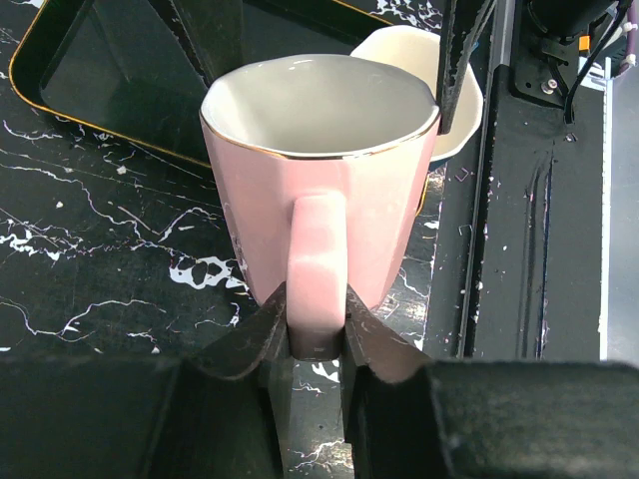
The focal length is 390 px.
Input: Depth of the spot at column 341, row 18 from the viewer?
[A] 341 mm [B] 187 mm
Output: A
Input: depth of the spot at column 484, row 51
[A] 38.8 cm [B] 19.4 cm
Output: A
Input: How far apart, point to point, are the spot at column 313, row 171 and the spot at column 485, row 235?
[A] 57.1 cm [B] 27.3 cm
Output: B
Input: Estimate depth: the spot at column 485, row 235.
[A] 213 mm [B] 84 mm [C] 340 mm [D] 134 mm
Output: C
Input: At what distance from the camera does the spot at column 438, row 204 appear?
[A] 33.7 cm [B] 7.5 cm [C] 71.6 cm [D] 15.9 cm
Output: A
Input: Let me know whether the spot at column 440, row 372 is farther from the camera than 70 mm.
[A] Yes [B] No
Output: B
